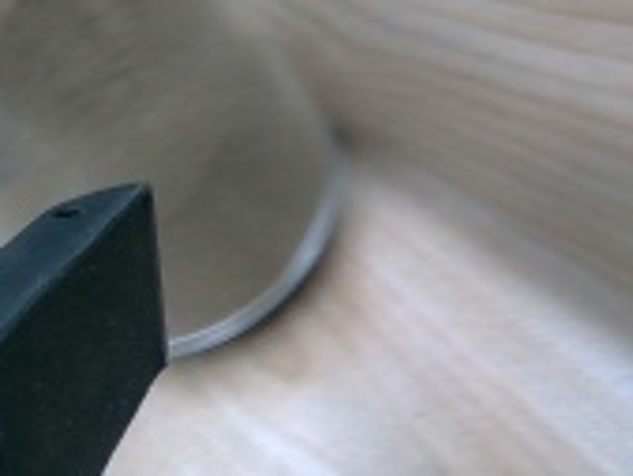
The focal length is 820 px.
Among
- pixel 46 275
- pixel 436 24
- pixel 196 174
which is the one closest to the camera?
pixel 46 275

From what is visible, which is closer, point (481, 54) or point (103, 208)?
point (103, 208)

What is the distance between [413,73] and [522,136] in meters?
0.047

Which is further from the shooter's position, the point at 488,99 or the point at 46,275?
the point at 488,99

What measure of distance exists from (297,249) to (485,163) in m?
0.061

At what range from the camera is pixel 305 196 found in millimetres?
214

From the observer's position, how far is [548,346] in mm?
192

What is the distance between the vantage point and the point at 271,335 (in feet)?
0.725

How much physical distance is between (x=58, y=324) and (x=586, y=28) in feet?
0.685

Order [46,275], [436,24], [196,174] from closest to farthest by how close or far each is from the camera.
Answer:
[46,275]
[196,174]
[436,24]

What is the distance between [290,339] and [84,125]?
7.8 cm

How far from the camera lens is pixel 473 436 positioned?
186mm

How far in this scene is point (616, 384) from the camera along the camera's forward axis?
18.0cm

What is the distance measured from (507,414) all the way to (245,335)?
0.074m

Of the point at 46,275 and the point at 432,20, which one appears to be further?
the point at 432,20

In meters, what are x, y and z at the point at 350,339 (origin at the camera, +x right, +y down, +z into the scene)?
(0.010, 0.026, 0.213)

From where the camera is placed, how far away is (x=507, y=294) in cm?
20.4

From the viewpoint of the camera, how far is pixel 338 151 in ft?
0.820

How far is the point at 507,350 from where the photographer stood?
19.5 centimetres

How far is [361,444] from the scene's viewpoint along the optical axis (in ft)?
0.641

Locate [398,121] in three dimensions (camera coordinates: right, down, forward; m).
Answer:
(0.026, -0.036, 0.250)

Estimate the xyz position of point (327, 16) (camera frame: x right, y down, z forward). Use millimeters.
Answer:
(5, -80, 289)

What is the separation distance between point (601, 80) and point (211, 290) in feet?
0.414
